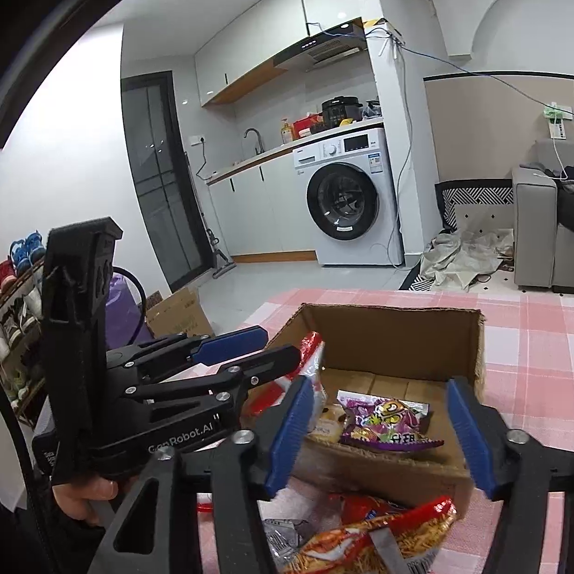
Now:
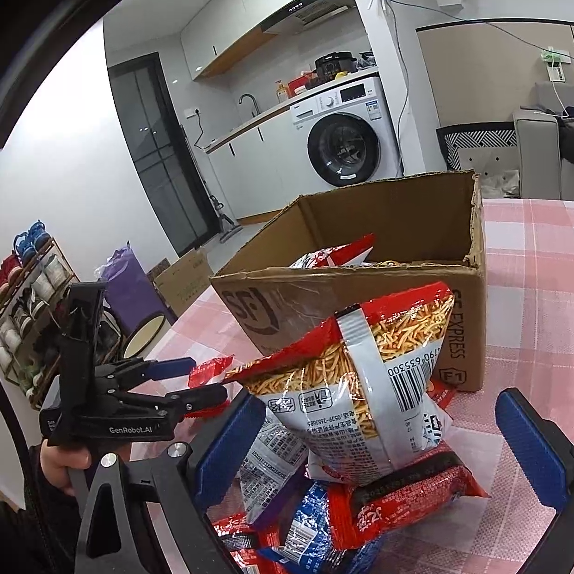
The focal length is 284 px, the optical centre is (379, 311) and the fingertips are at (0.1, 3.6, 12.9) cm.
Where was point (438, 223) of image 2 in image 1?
[440, 352]
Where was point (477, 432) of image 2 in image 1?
[456, 552]
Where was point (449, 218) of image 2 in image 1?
[451, 349]
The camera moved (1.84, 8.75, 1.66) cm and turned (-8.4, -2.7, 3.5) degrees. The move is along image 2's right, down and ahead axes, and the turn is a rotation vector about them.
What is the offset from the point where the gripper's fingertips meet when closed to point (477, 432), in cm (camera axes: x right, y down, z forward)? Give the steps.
Same point in image 1: (456, 552)
Lens distortion: too large to triangulate
Estimated depth ≈ 17.2 cm
Right of the camera ≈ 6.6 cm
Down from the camera ≈ 8.2 cm
From the fingertips = (right, down, depth) - fingertips = (6.6, 8.2, 17.2) - (0.1, 3.6, 12.9) = (6.5, 4.6, 4.3) cm
Between the fingers? no
